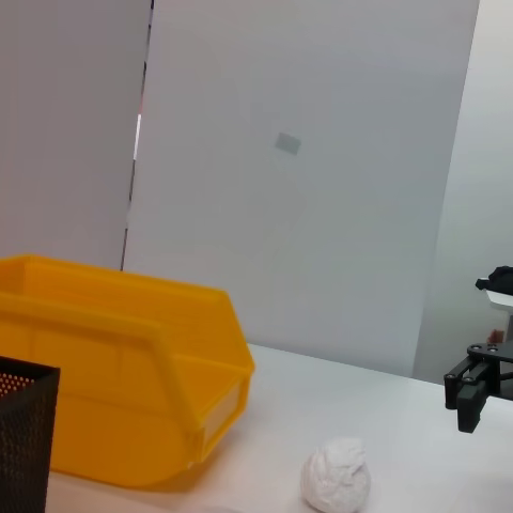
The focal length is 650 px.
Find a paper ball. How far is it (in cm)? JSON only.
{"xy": [337, 475], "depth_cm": 47.9}
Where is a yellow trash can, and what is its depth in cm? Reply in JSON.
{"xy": [119, 374], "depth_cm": 43.2}
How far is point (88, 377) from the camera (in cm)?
43.7
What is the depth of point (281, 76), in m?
0.824
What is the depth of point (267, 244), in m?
0.856
